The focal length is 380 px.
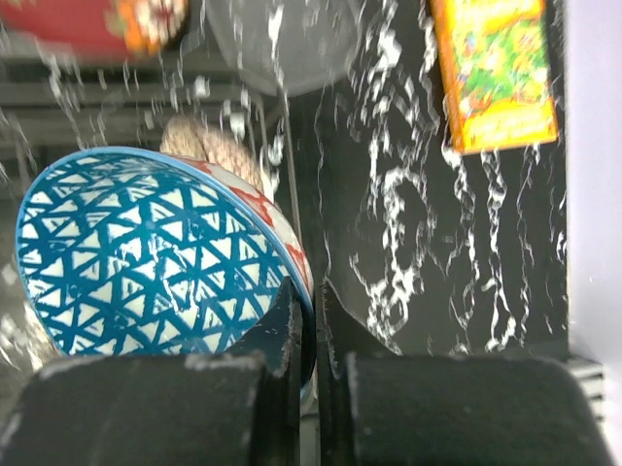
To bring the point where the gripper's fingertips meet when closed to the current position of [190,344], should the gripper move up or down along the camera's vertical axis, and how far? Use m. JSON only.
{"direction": "down", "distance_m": 0.031}

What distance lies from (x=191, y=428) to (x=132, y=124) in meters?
0.363

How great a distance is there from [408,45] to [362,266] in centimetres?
25.2

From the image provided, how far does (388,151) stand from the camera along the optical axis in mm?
417

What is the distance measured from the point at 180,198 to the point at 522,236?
1.464 feet

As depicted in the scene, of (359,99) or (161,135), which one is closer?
(161,135)

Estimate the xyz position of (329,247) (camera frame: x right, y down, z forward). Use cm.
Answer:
(1.6, 1.0, 39.9)

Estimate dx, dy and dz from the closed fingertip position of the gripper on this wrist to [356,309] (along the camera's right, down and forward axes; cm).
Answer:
(4.6, 5.8, 26.0)

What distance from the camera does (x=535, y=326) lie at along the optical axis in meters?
0.483

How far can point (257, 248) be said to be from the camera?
165 mm

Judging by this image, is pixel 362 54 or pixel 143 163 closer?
pixel 143 163

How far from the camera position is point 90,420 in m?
0.030

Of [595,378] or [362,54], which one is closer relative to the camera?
[595,378]

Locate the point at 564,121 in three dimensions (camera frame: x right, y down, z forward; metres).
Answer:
(0.326, -0.151, 0.492)

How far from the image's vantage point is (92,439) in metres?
0.029

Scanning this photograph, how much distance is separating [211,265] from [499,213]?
1.307 feet

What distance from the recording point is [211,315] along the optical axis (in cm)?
17.9

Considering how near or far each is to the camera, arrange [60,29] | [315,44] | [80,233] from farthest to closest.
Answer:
[315,44]
[60,29]
[80,233]

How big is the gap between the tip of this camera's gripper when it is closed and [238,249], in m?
0.040

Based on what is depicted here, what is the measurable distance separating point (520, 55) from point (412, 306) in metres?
0.317

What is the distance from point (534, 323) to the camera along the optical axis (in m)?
0.482

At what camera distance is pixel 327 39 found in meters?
0.393

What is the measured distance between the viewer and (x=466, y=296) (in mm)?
451

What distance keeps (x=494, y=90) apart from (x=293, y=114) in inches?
9.21

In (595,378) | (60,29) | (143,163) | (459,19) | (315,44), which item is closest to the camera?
(595,378)

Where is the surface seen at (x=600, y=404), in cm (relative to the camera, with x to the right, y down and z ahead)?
(2.4, 1.4, 3.1)

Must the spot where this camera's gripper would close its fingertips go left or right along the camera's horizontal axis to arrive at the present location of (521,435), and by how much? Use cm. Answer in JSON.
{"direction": "right", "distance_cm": 1.8}
